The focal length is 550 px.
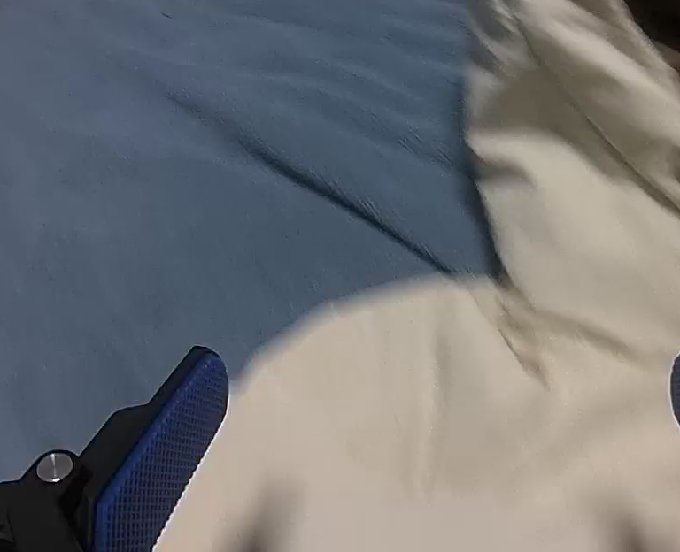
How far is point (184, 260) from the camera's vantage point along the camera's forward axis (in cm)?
28.6

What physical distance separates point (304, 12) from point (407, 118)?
168mm

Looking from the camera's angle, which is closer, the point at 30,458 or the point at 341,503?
the point at 341,503

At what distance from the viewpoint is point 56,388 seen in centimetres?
25.6

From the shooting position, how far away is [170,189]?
32.0cm

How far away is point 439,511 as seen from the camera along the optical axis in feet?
0.542

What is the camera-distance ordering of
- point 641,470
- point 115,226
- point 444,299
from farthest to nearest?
point 115,226 > point 444,299 > point 641,470

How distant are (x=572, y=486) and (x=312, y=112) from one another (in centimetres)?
26.0

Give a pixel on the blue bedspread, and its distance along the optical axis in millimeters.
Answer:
[53,153], 370 millimeters

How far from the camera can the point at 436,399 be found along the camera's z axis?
0.193 m

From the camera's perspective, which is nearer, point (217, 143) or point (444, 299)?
point (444, 299)

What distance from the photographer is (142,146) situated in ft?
1.150

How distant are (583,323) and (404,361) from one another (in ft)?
0.227

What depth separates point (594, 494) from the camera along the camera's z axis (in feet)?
0.517

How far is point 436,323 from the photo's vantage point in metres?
0.208

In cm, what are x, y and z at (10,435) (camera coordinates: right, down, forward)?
(-17.9, 8.8, 24.4)

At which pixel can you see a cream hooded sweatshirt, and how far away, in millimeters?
(540, 507), 160 millimeters

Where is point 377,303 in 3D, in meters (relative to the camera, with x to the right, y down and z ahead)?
(0.015, 0.011, 0.220)

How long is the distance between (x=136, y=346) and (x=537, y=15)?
0.784 ft
